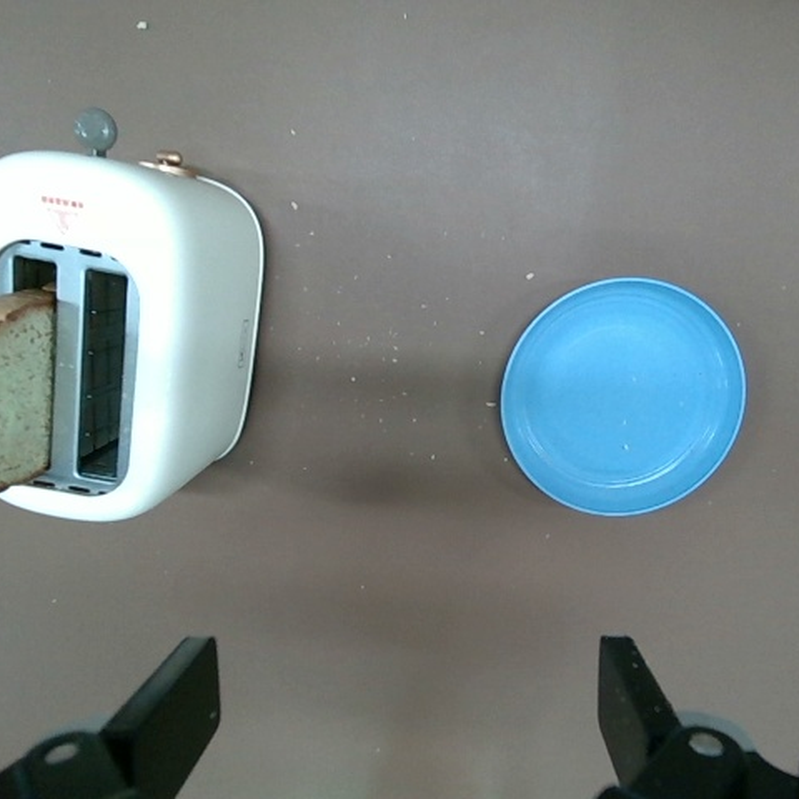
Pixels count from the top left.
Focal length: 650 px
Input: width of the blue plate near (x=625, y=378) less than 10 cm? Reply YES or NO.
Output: NO
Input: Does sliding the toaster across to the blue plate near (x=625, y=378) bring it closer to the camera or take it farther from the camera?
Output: farther
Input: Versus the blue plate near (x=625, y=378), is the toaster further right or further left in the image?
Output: left
